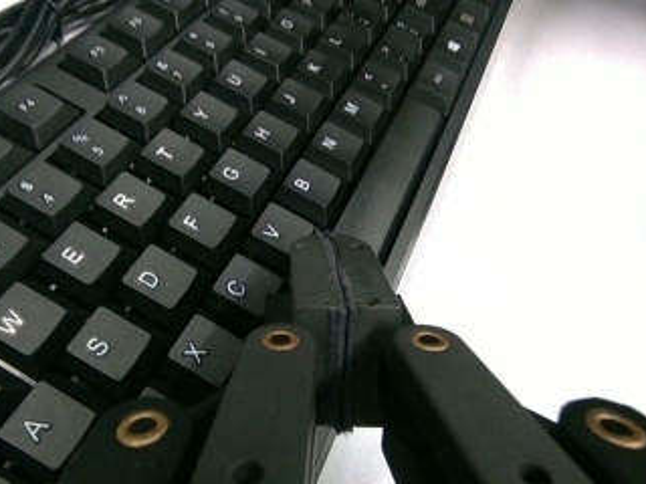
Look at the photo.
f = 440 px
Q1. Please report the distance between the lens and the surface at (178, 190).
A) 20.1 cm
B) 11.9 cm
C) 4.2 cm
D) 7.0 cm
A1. B

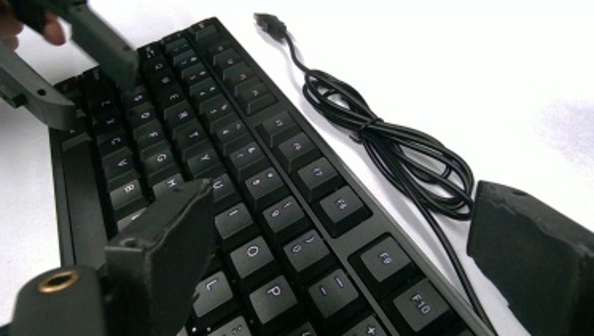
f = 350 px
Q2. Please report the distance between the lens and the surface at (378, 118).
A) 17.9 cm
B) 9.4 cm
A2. A

